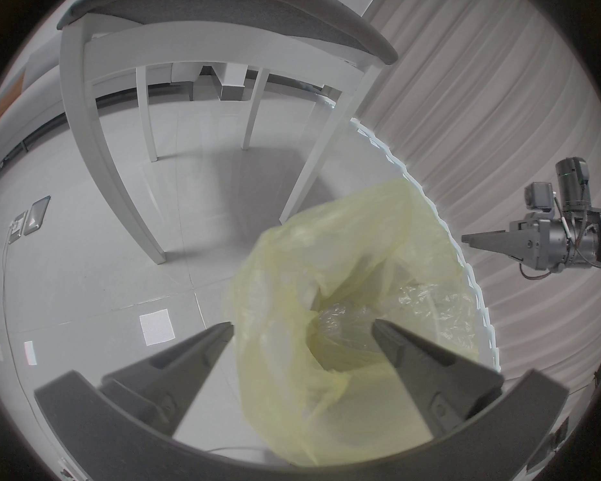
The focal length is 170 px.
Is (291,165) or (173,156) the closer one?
(173,156)

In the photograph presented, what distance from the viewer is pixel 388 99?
1.06 metres

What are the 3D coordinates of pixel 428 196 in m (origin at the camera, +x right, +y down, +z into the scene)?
(0.990, -0.338, 1.073)

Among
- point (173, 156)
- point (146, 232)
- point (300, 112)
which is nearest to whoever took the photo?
point (146, 232)

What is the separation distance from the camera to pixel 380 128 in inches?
47.57

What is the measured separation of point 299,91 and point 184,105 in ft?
4.31

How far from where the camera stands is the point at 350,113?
0.721 feet

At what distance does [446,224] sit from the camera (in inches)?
40.18

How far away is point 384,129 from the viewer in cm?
118.7

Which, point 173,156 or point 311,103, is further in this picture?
point 311,103

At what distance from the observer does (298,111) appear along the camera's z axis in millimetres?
1012

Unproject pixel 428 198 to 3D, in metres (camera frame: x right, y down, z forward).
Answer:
(0.999, -0.329, 1.088)

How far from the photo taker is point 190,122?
55.8 centimetres

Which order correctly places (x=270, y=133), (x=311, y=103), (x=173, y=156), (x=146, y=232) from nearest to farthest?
(x=146, y=232)
(x=173, y=156)
(x=270, y=133)
(x=311, y=103)

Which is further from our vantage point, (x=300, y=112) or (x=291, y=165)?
(x=300, y=112)

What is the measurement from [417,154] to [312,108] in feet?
3.06

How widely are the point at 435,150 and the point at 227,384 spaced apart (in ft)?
5.31

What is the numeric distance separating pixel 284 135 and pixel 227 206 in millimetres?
540

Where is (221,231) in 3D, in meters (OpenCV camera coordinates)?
(-0.197, -0.024, 0.395)

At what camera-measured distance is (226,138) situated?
58.0 centimetres

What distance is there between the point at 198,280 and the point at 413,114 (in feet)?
5.63

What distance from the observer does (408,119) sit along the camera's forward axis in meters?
1.04

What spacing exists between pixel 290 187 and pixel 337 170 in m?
0.32
